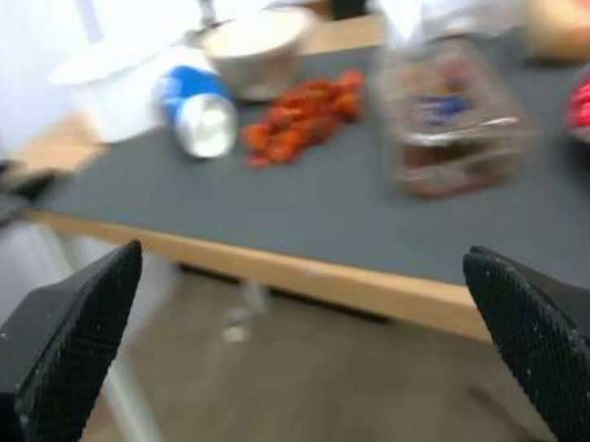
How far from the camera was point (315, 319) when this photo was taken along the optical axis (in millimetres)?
1291

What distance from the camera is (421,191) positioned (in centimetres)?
30.8

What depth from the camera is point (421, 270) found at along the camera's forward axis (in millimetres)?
262

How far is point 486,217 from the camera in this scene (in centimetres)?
28.3

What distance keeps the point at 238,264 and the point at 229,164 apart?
13.8 centimetres

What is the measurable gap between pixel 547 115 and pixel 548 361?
323mm

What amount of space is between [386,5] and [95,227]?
0.396 m

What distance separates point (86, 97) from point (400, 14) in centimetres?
43.2

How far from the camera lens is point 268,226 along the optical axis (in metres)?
0.341

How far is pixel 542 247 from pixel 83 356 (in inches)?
10.23

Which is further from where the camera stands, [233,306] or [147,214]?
[233,306]

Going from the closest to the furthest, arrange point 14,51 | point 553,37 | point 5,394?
1. point 5,394
2. point 553,37
3. point 14,51

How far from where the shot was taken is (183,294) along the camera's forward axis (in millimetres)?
1524

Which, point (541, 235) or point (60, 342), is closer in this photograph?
point (60, 342)

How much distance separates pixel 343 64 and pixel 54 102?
963 millimetres

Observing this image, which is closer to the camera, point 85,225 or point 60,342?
point 60,342

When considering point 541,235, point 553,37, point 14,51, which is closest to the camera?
point 541,235

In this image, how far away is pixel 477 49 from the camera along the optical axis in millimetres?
492

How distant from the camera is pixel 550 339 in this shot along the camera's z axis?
89 mm

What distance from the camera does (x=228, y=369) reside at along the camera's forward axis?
4.043 ft

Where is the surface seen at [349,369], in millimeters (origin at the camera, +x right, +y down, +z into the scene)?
(156, 321, 1135)

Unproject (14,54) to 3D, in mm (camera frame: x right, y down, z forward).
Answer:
(-774, -344, 1040)

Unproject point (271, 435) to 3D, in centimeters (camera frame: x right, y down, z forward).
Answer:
(-6.3, 43.4, 104.6)
